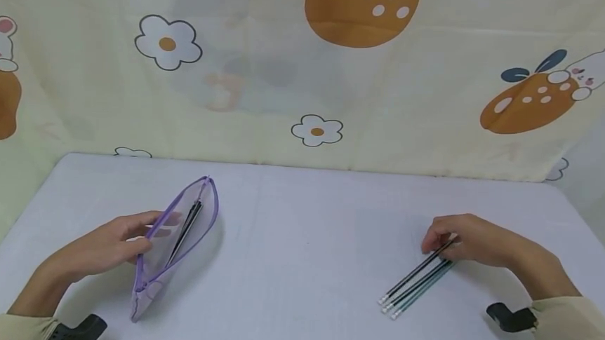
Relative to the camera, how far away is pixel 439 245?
61.2cm

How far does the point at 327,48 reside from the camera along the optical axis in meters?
0.465

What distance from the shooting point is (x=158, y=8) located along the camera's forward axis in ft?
1.307

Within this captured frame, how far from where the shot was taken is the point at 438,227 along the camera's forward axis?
572 millimetres

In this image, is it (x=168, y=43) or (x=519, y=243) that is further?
(x=519, y=243)

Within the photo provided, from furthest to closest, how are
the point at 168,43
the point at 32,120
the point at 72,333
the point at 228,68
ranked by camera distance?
the point at 32,120 → the point at 228,68 → the point at 168,43 → the point at 72,333

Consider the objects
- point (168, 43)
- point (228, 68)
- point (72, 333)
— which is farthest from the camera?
point (228, 68)

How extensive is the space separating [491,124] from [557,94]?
9.4 centimetres

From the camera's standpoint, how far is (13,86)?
482 millimetres

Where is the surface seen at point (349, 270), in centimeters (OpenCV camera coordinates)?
(7.2, 17.3, 56.5)

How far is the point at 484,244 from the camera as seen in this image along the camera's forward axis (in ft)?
1.702

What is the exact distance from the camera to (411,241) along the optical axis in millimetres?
616

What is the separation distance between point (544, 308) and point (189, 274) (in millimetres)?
456

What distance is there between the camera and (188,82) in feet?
1.640

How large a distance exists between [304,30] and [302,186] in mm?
338

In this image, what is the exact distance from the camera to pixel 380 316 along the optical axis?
51.9cm

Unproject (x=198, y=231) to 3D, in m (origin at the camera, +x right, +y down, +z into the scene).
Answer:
(-0.160, 0.106, 0.526)

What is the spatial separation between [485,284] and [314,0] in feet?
1.727

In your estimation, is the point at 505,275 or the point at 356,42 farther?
the point at 505,275

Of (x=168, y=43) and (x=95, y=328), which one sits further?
(x=168, y=43)

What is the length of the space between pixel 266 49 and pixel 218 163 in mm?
311

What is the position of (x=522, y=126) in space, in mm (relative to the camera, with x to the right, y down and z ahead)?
(361, -83, 614)

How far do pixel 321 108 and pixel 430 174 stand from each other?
0.310 metres
